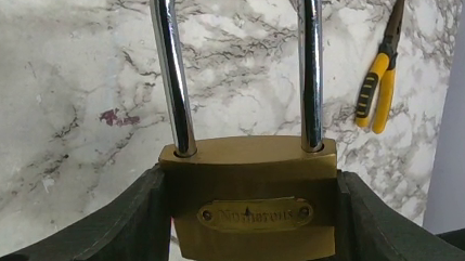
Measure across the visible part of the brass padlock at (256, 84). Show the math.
True size ≈ 4.6 cm
Opposite edges: (166, 90), (320, 81)
Size in the image = √((320 - 166)² + (90 - 81)²) = 154 px
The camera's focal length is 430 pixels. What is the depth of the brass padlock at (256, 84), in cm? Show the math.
Distance from the camera = focal length × true size / size in the image = 430 × 4.6 / 154 = 12.8 cm
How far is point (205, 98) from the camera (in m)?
0.291
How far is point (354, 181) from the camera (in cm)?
12.9
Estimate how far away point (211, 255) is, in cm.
14.7
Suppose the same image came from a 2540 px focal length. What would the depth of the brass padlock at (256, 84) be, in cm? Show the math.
Distance from the camera = focal length × true size / size in the image = 2540 × 4.6 / 154 = 75.9 cm
